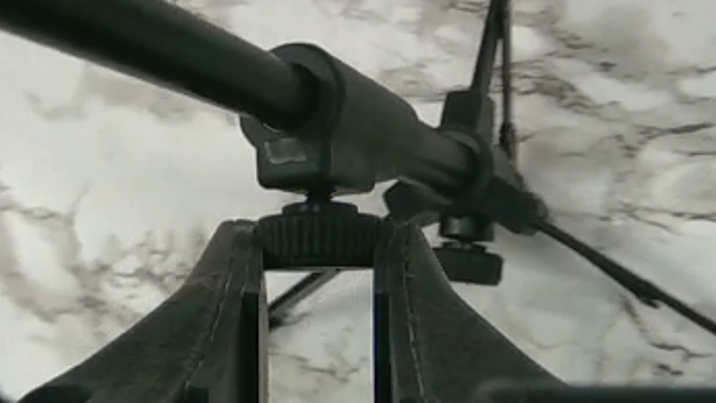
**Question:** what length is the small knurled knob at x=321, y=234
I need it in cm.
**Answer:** Probably 2.0 cm.

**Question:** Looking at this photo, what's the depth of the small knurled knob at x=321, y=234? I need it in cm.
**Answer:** Roughly 13.0 cm from the viewpoint.

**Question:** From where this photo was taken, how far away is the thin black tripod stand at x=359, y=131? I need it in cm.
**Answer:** 13.3 cm or so.

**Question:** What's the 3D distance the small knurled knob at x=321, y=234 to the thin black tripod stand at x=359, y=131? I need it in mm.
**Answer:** Around 18 mm.

